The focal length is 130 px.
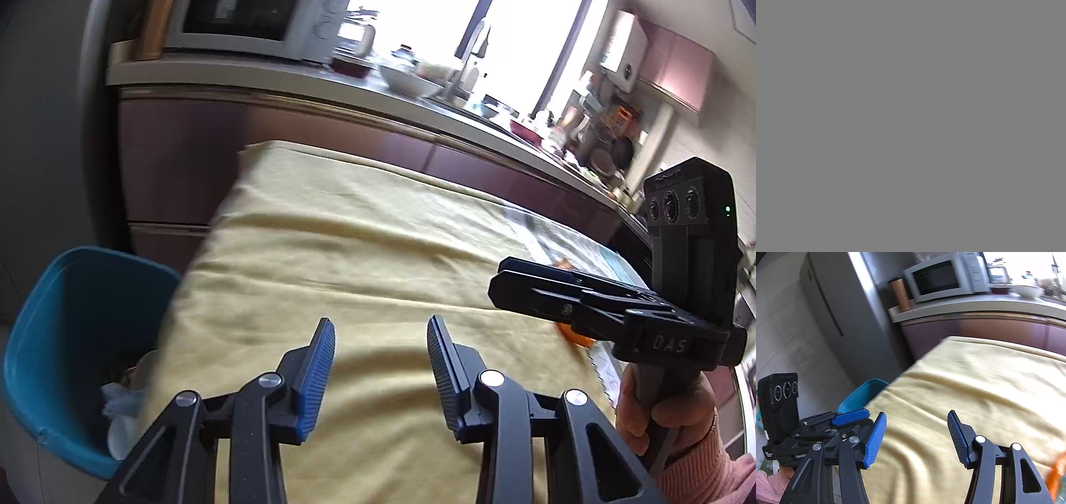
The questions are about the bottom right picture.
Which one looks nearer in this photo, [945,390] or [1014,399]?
[1014,399]

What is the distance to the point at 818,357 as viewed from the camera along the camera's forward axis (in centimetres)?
116.0

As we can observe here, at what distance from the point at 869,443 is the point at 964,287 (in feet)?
2.349

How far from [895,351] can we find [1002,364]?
0.611 metres

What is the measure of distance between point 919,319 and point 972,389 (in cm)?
50.7

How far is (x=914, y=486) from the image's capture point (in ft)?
0.410

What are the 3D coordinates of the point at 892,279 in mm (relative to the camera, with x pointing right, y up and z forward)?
(-103, 516, 549)

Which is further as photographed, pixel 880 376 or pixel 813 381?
pixel 813 381

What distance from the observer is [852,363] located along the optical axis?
1.165 m

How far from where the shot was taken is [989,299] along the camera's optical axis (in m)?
0.389

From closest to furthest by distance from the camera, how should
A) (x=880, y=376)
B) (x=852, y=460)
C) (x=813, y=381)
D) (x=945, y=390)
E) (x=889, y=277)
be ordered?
(x=852, y=460) < (x=945, y=390) < (x=889, y=277) < (x=880, y=376) < (x=813, y=381)

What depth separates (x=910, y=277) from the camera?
0.634 m

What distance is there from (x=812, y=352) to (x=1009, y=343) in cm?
155.2

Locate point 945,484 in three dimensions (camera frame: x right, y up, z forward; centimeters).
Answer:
(4.0, -12.8, 11.5)

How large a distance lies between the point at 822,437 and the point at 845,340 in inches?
40.04

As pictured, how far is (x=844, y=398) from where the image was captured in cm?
145.9

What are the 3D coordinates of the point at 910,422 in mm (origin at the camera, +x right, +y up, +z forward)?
(-2, -73, 206)

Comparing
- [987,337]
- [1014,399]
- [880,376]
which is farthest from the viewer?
[880,376]

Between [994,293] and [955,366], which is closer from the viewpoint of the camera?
[955,366]

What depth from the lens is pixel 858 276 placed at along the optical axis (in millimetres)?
473

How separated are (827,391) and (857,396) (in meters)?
1.112

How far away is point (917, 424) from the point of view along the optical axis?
0.653ft

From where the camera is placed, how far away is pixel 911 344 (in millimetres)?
755
